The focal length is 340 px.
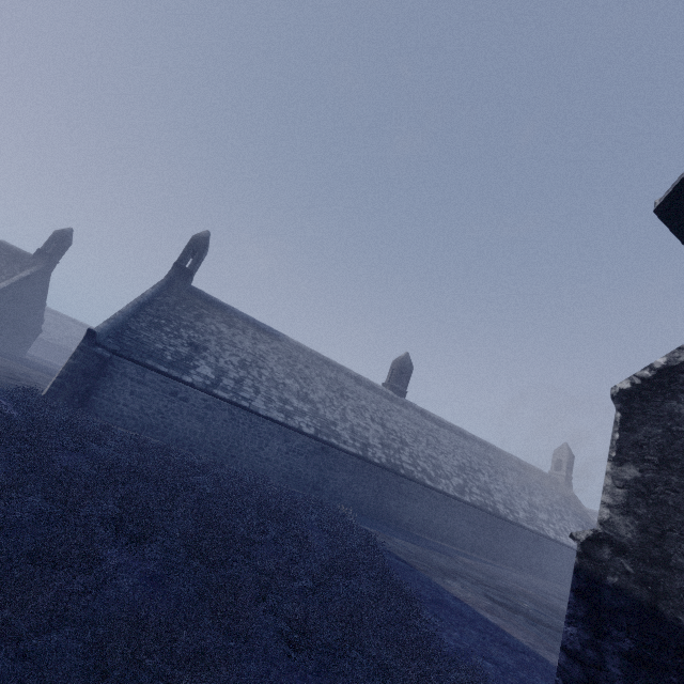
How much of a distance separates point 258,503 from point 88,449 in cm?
430

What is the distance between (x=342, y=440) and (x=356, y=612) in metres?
16.2

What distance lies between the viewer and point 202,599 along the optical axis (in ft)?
11.0

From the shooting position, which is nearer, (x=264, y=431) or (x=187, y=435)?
(x=187, y=435)

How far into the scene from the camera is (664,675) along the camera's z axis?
10.2ft

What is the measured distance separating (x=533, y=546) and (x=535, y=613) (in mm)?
17155

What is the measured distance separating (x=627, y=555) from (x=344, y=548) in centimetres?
536

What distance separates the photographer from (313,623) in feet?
12.6

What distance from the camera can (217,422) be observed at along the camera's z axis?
1691 cm

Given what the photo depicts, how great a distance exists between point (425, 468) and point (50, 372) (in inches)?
1316

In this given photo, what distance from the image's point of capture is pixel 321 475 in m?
18.8

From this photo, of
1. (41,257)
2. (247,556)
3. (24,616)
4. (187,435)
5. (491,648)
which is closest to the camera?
(24,616)

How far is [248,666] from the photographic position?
2.90m

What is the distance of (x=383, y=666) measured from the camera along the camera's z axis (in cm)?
362

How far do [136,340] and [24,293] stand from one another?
24.4 metres

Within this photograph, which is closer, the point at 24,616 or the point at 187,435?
the point at 24,616

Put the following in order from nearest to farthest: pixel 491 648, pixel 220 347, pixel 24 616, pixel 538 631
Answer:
pixel 24 616
pixel 491 648
pixel 538 631
pixel 220 347

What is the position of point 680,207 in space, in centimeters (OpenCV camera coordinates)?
(518, -205, 523)

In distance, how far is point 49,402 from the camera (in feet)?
36.6

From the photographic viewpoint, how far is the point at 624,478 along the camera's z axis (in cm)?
396

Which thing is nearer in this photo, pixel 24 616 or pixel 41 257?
pixel 24 616

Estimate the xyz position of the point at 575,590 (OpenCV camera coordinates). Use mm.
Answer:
(2585, 2750, 3785)

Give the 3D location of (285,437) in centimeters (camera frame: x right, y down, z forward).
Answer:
(-300, 511, 1828)
